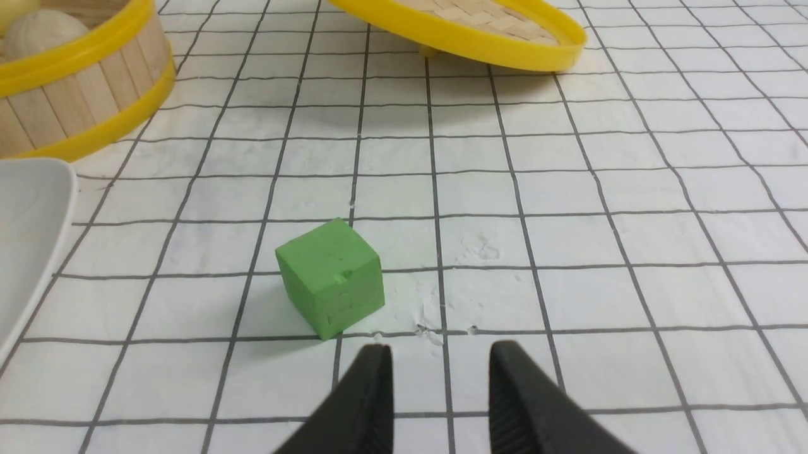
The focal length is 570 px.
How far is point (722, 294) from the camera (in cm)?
28.4
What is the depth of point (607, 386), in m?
0.247
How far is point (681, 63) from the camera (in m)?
0.463
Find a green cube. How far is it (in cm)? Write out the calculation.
Location: (329, 262)
Opposite edges: (307, 233), (360, 320)
Apparent size = √((360 − 307)² + (320 − 233)²) = 102 px
Actual size ≈ 4.8 cm
Depth = focal length × actual size / apparent size = 570 × 4.8 / 102 = 26.8 cm
